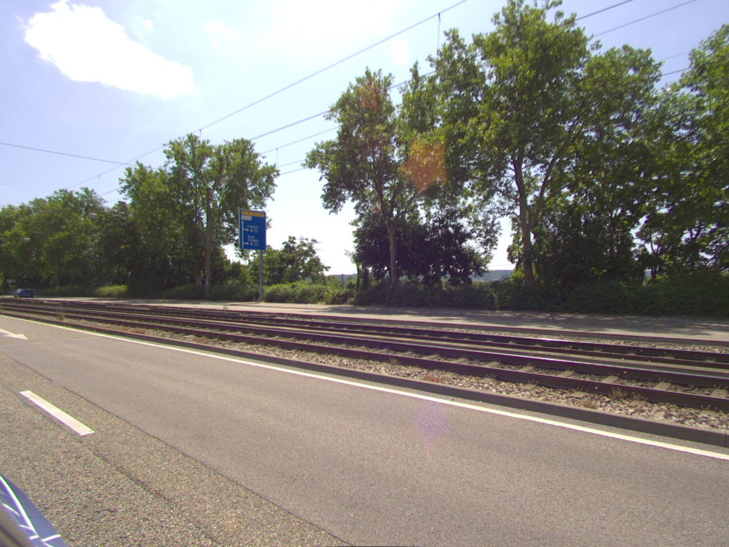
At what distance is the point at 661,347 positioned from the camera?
9.92 metres

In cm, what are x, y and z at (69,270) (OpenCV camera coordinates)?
(-4539, -51, 7097)

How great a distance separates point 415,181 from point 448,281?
888cm

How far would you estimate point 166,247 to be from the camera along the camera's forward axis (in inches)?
2085

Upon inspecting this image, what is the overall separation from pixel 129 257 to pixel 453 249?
42.0 m

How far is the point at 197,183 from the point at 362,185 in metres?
23.9

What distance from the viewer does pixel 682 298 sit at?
19.6 meters

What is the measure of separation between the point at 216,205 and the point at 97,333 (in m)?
35.1

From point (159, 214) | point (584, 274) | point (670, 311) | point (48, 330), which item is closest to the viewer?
point (48, 330)

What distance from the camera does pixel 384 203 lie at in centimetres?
3106

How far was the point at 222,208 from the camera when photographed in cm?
4954

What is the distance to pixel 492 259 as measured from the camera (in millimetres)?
30676

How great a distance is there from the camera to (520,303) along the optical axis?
24.5 m

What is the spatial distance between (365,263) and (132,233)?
114 ft

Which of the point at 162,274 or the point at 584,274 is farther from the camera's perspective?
the point at 162,274

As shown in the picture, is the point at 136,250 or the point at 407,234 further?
the point at 136,250

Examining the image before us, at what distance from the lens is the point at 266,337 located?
13209 millimetres

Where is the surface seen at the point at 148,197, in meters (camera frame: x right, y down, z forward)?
(-19.75, -6.75, 42.00)

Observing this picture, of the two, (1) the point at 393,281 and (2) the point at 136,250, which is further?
(2) the point at 136,250

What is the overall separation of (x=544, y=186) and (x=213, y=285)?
3952 centimetres

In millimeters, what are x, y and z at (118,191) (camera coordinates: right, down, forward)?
(-23176, -7542, 43341)

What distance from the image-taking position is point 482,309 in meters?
25.9

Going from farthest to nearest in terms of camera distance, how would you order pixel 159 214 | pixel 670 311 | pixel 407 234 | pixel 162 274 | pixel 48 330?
pixel 162 274, pixel 159 214, pixel 407 234, pixel 670 311, pixel 48 330
